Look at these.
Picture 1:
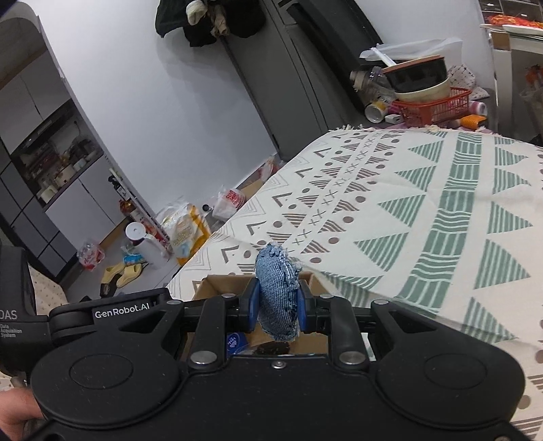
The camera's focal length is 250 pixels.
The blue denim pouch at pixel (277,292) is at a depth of 0.12 m.
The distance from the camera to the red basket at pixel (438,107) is 0.44 m.
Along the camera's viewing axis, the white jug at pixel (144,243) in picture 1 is 1.28 m out.
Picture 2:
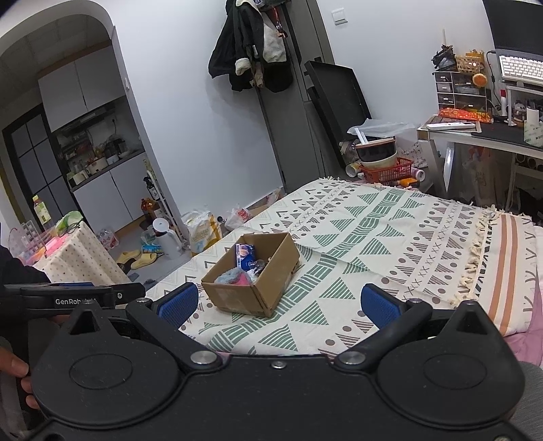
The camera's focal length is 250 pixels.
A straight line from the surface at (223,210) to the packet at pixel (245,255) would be 1.25 m long.
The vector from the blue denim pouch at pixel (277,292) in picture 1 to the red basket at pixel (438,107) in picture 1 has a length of 0.55 m.
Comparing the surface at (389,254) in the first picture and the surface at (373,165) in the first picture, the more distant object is the surface at (373,165) in the first picture.
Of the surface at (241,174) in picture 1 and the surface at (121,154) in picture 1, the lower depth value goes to the surface at (121,154) in picture 1.
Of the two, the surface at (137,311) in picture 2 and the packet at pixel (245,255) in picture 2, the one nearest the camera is the surface at (137,311) in picture 2.
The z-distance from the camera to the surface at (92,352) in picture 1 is 0.05 m.
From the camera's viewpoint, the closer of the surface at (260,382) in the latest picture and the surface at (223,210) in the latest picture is the surface at (260,382) in the latest picture.
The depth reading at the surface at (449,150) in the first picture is 0.38 m.
